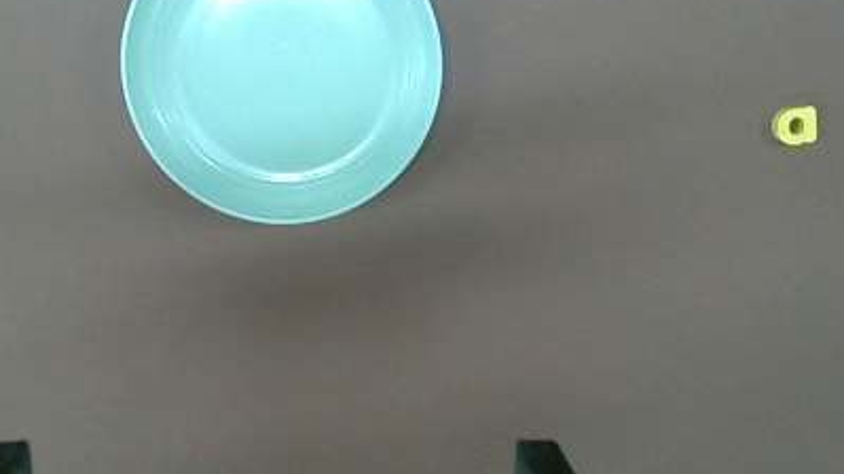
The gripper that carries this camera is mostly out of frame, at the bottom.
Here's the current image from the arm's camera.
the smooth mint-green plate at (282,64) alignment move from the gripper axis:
0.019 m to the left, 0.084 m up
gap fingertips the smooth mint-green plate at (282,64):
0.376 m
